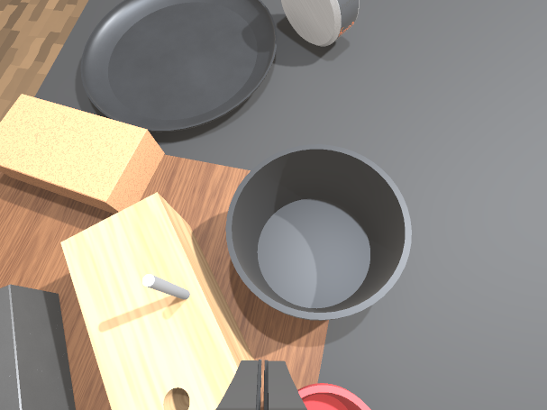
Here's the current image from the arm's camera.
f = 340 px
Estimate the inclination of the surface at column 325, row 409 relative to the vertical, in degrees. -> 90°
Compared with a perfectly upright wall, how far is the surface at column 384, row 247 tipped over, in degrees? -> 9°
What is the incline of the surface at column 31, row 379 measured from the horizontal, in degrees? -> 90°
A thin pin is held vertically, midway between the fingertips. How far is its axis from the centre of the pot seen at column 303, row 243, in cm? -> 8.8cm
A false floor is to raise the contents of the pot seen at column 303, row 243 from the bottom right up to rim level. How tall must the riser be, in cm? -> 7.2cm
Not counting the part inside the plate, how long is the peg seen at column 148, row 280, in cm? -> 5.6cm
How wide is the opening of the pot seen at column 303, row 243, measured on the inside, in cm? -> 11.4cm
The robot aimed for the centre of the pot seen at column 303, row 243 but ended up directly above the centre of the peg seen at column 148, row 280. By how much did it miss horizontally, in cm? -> 9.6cm
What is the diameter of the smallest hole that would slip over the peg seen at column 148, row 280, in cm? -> 0.6cm
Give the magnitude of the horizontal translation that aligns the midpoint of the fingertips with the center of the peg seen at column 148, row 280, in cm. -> 7.1cm
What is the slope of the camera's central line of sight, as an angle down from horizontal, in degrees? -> 68°
